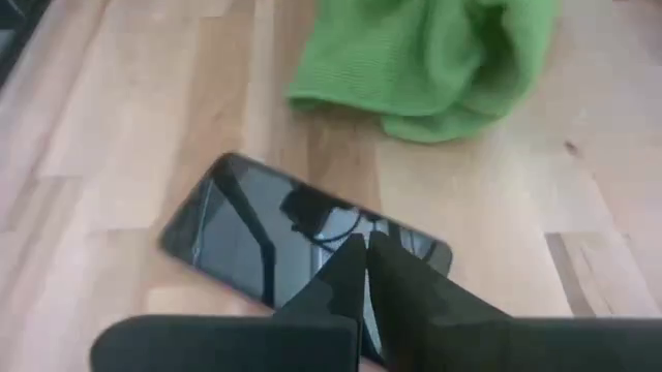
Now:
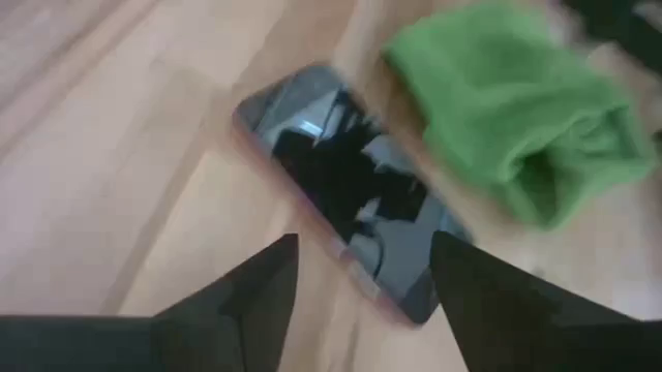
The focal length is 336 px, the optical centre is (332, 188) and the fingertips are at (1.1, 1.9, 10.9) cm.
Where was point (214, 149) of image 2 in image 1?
[160, 281]
